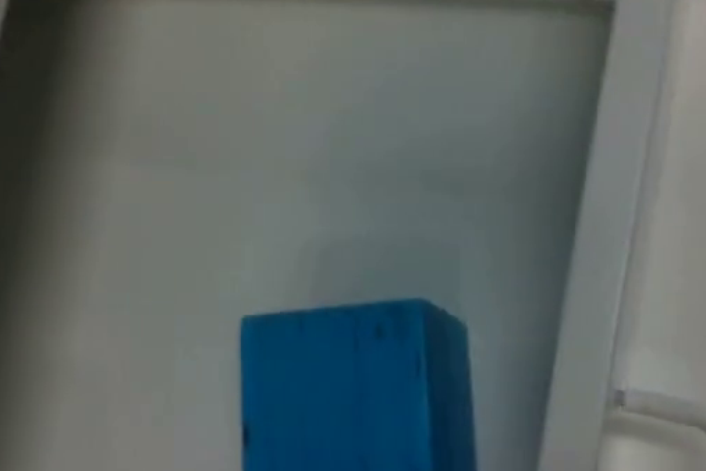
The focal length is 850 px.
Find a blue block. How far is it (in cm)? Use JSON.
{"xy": [357, 407], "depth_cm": 21.6}
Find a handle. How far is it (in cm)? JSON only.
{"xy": [676, 407], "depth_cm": 23.8}
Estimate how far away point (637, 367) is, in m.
0.244
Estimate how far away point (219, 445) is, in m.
0.300
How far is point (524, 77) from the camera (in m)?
0.274
